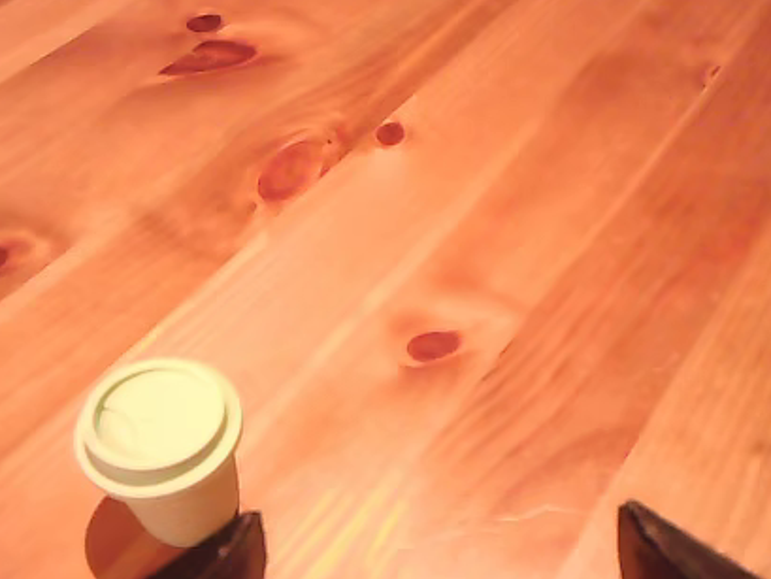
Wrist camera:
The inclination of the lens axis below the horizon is 47°.
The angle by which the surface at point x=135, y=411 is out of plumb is 88°.
